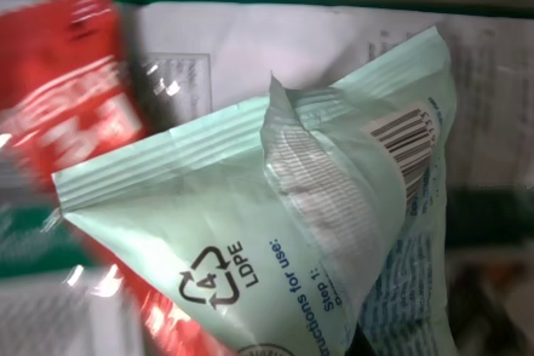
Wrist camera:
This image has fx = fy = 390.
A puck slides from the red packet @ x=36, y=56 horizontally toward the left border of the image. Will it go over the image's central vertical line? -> no
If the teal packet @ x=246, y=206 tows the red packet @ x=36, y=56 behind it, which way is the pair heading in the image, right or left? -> right
